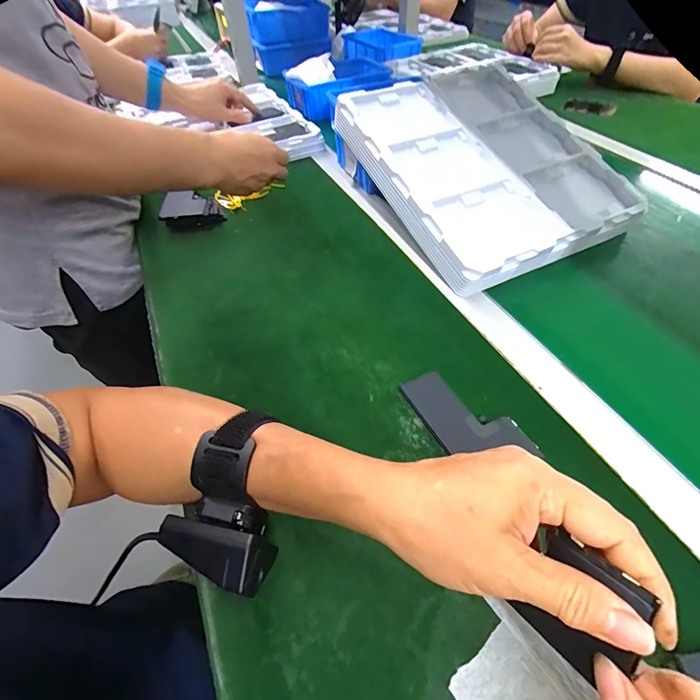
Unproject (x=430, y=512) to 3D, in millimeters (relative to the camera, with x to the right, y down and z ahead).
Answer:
(37, 74, 166)

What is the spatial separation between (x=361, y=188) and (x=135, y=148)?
357 mm

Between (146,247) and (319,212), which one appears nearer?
(146,247)

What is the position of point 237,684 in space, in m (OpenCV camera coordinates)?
(-0.064, 0.190, 0.206)

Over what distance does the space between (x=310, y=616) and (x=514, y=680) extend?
12.0 centimetres

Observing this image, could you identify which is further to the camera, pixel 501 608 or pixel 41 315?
pixel 41 315

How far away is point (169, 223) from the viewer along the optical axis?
1.555 ft

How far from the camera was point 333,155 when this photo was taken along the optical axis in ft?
2.111

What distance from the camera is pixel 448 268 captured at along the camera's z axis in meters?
0.388

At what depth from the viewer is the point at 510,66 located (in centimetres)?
81.6

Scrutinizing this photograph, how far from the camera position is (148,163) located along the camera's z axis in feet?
1.023

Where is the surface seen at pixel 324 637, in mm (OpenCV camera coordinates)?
(-15, 173, 219)

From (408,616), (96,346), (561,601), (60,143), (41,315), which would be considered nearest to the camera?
(561,601)

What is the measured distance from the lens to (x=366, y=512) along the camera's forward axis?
17.9 centimetres

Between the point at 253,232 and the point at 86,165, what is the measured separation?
21.0 cm

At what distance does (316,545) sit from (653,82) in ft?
3.552

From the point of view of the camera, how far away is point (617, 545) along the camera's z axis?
151 millimetres

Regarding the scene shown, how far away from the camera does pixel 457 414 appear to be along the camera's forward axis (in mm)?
303

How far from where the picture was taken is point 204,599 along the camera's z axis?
22.9 cm

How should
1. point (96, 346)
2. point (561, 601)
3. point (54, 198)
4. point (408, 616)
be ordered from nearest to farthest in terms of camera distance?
point (561, 601) < point (408, 616) < point (54, 198) < point (96, 346)

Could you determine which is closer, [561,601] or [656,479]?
[561,601]

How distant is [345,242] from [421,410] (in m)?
0.270

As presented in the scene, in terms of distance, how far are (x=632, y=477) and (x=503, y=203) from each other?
31.3cm
